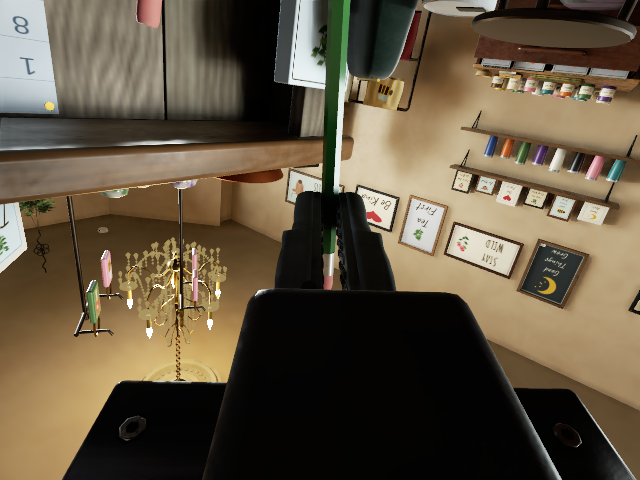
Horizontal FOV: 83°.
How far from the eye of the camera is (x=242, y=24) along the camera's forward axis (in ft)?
1.754

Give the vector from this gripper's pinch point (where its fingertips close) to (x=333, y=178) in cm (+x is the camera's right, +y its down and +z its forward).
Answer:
(0.2, -1.1, -1.5)

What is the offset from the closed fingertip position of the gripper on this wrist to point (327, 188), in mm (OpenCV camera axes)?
(-1, -7, -13)

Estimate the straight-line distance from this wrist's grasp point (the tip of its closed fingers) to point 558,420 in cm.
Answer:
12.3

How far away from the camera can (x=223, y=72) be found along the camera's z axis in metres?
0.537

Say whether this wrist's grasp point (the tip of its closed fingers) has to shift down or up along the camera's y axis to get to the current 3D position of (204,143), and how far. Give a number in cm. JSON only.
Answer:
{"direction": "up", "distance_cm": 8.9}

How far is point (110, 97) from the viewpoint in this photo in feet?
1.398

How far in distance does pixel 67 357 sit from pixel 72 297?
776 mm

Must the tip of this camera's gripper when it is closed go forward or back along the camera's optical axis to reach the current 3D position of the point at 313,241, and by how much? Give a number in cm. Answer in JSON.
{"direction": "back", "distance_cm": 4.3}

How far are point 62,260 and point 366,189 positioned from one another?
3.155m

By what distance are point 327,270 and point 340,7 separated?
10.9 cm

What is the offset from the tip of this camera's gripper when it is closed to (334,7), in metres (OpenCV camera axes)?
(0.001, -0.064, -0.046)

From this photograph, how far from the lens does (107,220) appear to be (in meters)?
4.578

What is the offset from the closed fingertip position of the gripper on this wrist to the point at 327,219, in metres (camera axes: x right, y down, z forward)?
(-0.001, 0.006, -0.005)

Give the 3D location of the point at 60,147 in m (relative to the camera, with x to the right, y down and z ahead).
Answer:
(-0.207, -0.074, 0.286)

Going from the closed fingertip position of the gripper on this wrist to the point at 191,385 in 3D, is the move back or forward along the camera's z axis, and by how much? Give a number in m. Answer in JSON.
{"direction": "back", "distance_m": 0.106}

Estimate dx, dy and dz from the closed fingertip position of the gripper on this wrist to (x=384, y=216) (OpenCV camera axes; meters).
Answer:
(0.666, -0.229, 3.558)

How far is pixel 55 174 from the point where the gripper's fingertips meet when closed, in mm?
243

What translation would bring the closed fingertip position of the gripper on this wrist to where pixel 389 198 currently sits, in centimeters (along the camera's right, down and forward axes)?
(70.2, -40.7, 347.5)

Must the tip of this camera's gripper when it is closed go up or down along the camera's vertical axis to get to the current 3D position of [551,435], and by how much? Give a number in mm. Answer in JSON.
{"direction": "down", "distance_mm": 45}
